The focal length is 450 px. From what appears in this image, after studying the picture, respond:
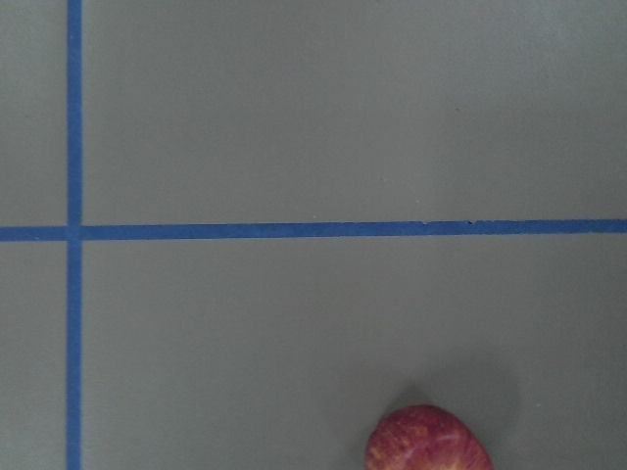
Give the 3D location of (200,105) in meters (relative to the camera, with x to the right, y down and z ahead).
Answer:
(-0.076, -0.089, 0.306)

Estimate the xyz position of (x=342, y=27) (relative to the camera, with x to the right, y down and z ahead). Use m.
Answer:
(0.020, -0.142, 0.309)

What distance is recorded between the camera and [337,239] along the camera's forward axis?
30.9 centimetres

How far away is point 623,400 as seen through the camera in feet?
1.03

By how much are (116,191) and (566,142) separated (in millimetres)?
309

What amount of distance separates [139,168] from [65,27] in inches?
4.20

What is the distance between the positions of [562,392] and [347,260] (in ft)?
0.57

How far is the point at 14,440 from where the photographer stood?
30.0 cm

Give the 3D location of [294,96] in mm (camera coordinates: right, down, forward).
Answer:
(-13, -95, 308)

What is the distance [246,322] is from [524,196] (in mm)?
209

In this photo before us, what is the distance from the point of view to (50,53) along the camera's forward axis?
30.2 centimetres

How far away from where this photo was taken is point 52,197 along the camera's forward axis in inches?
11.87

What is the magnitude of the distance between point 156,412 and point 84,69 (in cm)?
23.5

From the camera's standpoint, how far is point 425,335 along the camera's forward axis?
0.31m

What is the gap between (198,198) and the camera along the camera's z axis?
30.5 cm

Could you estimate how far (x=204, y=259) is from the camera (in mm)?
305

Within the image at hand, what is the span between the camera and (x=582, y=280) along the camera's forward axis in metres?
0.32

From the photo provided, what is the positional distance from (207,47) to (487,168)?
207 millimetres
